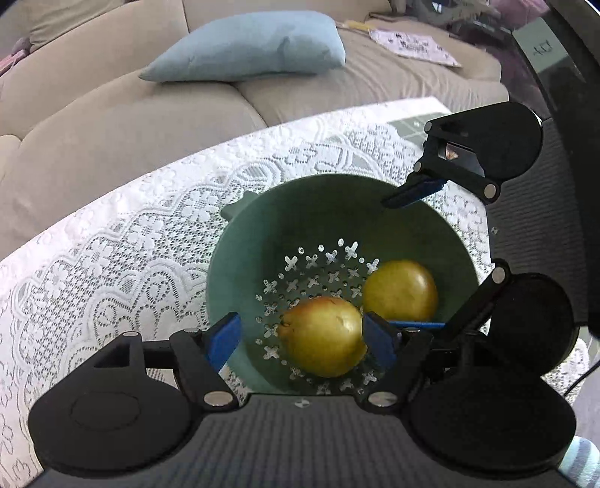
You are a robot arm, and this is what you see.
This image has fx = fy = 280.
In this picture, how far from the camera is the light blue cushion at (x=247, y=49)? 0.455 m.
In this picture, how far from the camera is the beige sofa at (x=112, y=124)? 0.433 m.
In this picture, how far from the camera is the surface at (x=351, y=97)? 0.508 m.
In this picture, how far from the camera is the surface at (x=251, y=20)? 0.477 m.
